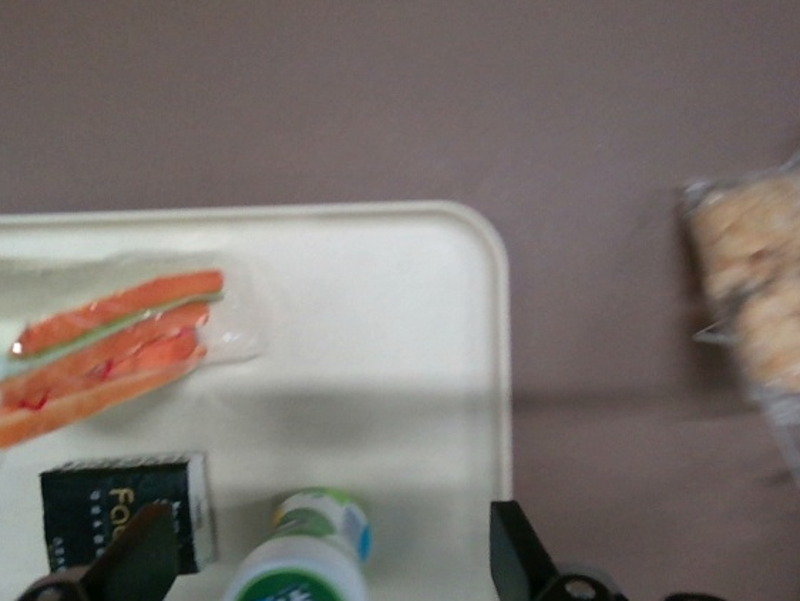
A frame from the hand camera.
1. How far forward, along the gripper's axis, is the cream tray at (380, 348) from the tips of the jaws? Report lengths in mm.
Approx. 128 millimetres.
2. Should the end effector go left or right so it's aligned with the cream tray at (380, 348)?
Right.
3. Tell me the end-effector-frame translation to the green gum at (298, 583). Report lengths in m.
Left 0.017 metres, down 0.047 metres and forward 0.037 metres.
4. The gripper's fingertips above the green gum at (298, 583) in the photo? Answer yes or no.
Yes.
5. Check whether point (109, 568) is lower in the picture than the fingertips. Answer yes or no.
Yes.
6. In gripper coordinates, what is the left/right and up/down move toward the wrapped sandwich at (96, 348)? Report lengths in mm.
Left 96 millimetres and up 35 millimetres.
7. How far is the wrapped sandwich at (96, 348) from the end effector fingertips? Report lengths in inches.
Approx. 4.7 inches.
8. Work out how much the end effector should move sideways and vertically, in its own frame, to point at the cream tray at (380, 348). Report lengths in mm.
Right 13 millimetres and up 23 millimetres.
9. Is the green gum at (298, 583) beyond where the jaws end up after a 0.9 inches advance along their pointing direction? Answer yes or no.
Yes.
